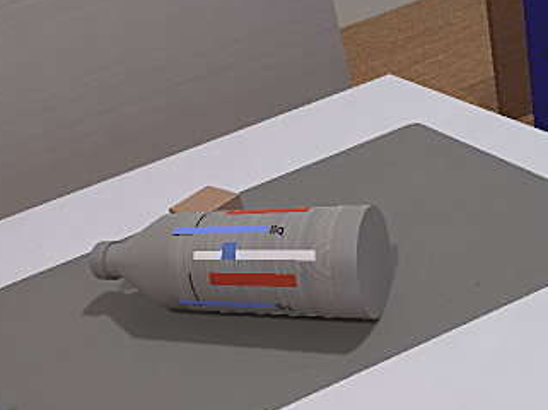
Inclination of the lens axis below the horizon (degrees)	26°
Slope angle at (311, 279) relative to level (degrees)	73°
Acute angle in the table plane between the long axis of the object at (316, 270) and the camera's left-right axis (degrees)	22°
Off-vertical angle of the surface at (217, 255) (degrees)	41°
